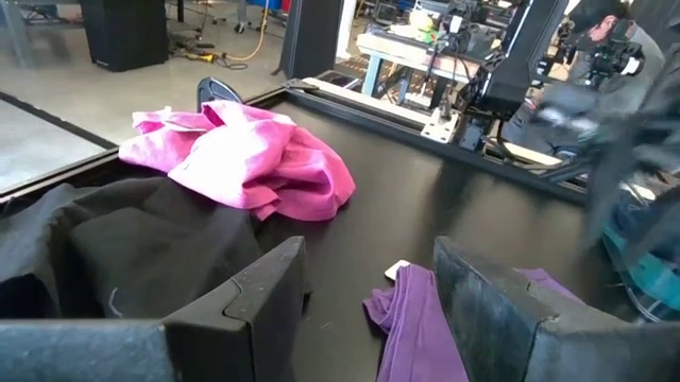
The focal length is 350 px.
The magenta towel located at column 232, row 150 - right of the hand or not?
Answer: no
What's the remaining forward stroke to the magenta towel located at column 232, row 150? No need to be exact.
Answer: about 24 centimeters
